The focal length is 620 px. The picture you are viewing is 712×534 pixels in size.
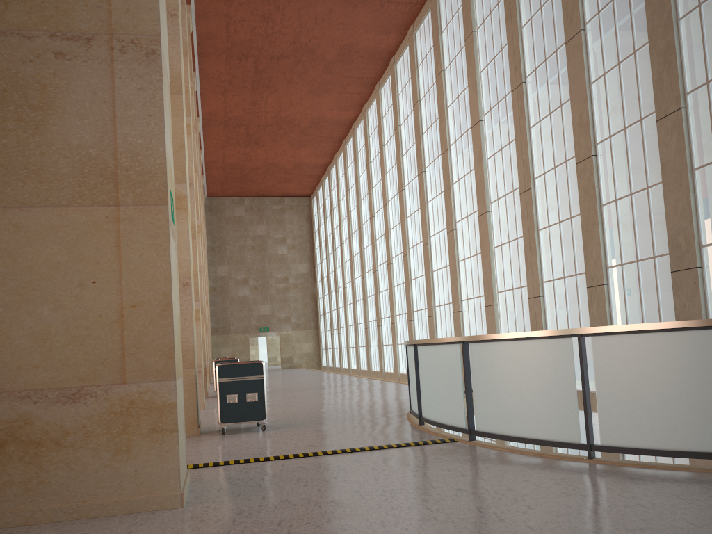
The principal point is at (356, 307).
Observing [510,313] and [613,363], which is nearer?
[613,363]

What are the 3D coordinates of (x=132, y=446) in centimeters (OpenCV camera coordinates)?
(-254, 158, 700)

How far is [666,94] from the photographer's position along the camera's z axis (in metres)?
13.8

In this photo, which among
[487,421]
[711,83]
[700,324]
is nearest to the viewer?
[700,324]

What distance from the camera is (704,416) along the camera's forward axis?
7.27 metres

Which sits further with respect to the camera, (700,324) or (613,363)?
(613,363)

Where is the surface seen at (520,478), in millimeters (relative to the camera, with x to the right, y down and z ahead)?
(1989, 2065, 7444)

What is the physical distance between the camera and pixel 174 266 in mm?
7806

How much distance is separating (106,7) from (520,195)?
15.7 metres

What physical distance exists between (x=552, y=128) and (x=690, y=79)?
5551mm

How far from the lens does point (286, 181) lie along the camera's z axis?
56.7 metres

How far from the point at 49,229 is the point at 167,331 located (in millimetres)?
1754

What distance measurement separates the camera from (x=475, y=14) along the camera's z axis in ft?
76.9

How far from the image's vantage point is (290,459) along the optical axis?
9741 mm

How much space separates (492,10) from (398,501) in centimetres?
2050

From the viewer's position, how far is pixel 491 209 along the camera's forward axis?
2295cm

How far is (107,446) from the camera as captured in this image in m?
6.94

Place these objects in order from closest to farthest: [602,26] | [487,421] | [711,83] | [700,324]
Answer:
1. [700,324]
2. [487,421]
3. [711,83]
4. [602,26]

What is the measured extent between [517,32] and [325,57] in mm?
15328

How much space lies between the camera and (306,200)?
6267cm

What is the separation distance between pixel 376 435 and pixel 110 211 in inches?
261

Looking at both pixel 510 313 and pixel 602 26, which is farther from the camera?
pixel 510 313

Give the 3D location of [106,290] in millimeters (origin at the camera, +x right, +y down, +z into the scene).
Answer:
(-2881, -196, 7091)
